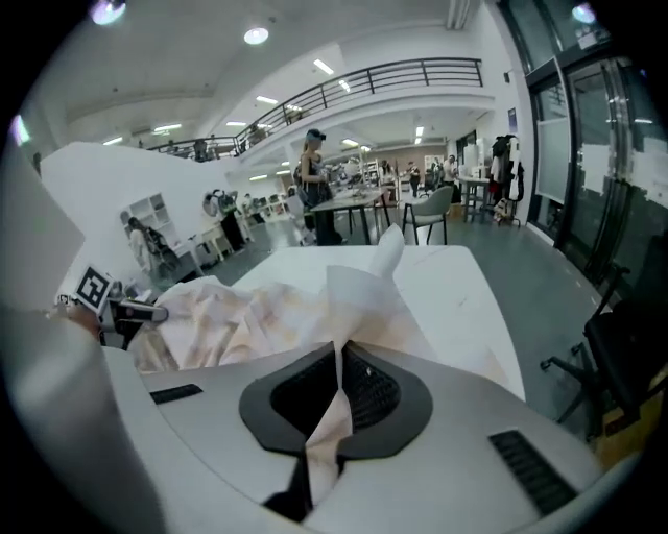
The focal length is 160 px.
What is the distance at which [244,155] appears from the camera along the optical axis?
425.3cm

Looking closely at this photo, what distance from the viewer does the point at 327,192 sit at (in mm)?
1883

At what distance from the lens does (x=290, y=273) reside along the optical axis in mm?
467

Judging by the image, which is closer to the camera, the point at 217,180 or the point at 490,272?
the point at 490,272

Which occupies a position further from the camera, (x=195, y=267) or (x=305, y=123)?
(x=305, y=123)

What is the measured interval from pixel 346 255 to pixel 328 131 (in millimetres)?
4711

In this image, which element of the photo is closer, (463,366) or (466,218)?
(463,366)

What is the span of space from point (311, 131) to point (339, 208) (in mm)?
1094

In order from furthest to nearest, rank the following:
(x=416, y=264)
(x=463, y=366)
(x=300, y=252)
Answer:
(x=300, y=252) → (x=416, y=264) → (x=463, y=366)

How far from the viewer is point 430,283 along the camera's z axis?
31.4 centimetres

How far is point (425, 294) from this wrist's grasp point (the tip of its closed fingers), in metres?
0.252

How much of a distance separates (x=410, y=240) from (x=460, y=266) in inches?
78.84

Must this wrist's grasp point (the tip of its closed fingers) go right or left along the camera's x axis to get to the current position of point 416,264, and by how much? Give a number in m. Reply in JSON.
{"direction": "right", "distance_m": 0.196}

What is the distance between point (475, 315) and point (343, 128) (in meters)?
5.002

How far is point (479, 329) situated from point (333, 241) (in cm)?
223.0

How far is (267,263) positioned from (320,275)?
270 millimetres

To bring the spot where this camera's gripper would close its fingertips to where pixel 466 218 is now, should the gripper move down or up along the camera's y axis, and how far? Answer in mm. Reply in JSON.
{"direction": "up", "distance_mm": 911}

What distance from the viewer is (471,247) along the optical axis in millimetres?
1708

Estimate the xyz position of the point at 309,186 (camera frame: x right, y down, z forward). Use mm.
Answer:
(-408, -991, 1795)

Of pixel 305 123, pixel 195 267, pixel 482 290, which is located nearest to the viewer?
pixel 482 290

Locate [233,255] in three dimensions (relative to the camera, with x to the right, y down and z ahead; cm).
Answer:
(-258.8, -27.3, 329.0)

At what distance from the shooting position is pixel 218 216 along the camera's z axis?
2.816 meters

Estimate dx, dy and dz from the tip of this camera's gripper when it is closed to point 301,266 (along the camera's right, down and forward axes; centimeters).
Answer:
(-12.6, -5.3, 39.0)

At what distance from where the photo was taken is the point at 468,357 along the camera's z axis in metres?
0.170

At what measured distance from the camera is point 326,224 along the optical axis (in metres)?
2.065

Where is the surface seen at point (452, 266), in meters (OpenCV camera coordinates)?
(0.267, 0.000, 0.339)

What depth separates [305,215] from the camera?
7.007 ft
